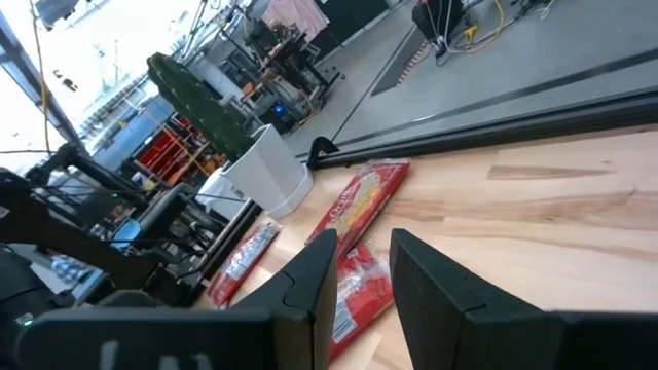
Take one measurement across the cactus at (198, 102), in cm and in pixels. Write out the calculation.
True size: about 6.1 cm
Opposite edges: (185, 116), (210, 91)
Apparent size = sqrt((210 - 185)^2 + (116 - 91)^2) = 35 px
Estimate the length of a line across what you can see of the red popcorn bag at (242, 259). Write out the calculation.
True size: about 17.4 cm
Opposite edges: (213, 302), (268, 223)
Apparent size = sqrt((268 - 213)^2 + (302 - 223)^2) = 96 px
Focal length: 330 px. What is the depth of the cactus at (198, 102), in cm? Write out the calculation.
Depth = focal length * true size / apparent size = 330 * 6.1 / 35 = 57.5 cm
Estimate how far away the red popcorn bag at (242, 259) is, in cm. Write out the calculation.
Depth = focal length * true size / apparent size = 330 * 17.4 / 96 = 59.8 cm
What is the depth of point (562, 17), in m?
2.250
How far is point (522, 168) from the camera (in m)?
0.310
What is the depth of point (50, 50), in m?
3.919
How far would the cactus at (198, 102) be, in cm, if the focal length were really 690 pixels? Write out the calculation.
Depth = focal length * true size / apparent size = 690 * 6.1 / 35 = 120.3 cm
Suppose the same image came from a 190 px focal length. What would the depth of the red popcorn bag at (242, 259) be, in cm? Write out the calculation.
Depth = focal length * true size / apparent size = 190 * 17.4 / 96 = 34.4 cm
